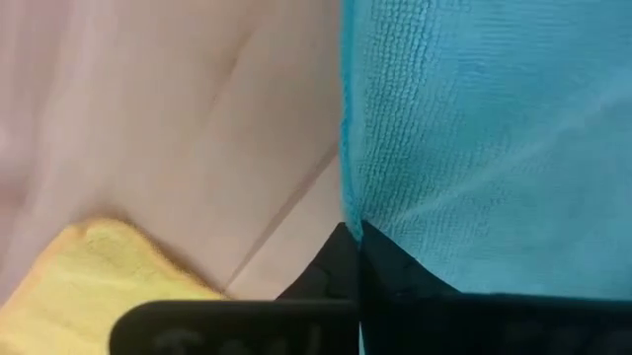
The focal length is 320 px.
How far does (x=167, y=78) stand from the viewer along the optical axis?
106 mm

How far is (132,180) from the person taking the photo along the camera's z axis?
4.98 inches

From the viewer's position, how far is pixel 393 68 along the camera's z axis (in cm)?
9.6

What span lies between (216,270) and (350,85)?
99 millimetres

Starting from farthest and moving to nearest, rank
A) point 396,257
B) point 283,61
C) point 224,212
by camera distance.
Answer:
1. point 224,212
2. point 283,61
3. point 396,257

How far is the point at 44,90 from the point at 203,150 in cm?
6.0

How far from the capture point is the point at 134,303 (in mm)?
154

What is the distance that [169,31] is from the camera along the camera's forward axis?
0.099 metres

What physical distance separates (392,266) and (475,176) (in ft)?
0.178

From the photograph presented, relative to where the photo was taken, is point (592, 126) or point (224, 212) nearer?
point (592, 126)

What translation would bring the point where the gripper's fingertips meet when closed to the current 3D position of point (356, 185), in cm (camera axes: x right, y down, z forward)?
(0.3, -1.6, 0.5)

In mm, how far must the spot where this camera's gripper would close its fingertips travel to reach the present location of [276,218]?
31

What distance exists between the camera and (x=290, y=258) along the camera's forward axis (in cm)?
13.4

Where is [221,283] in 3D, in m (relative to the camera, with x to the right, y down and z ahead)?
(-0.044, 0.048, 0.146)

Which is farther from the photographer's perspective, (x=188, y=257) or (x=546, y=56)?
(x=188, y=257)

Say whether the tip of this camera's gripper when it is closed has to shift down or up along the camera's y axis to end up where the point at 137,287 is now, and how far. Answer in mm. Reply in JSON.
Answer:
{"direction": "down", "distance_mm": 32}

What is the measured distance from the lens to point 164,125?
0.374 ft

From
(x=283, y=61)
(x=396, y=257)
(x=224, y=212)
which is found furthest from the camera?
(x=224, y=212)

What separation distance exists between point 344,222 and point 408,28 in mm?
63

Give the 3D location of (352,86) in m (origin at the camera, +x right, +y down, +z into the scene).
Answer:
(0.011, -0.029, 0.100)

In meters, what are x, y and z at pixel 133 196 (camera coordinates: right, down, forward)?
(-0.075, 0.007, 0.130)

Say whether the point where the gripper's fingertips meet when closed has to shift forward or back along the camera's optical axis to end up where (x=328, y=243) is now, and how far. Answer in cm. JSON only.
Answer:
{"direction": "back", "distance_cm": 2.1}

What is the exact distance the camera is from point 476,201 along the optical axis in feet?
0.369

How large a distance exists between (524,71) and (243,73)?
84 millimetres

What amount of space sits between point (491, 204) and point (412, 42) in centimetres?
6.3

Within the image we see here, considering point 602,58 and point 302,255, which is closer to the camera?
point 602,58

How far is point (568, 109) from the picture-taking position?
94mm
